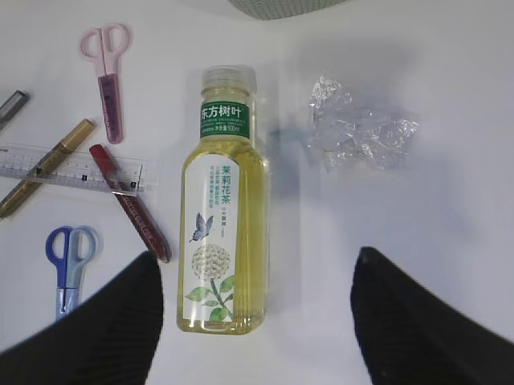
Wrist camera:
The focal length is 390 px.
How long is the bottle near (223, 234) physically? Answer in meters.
Approximately 0.202 m.

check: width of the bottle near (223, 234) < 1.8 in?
no

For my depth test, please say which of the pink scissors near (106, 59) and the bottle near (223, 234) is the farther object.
The pink scissors is deeper.

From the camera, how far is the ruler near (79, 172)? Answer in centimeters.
Around 37.8 cm.

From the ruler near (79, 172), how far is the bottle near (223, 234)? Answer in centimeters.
It comes to 18.1 cm.

